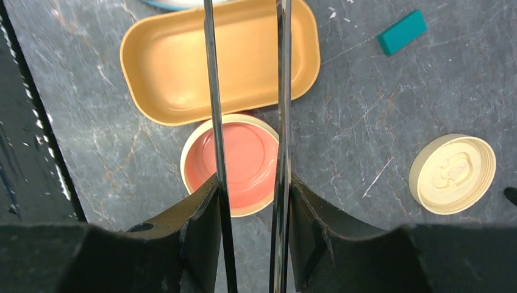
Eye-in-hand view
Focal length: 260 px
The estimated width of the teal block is 28 mm.
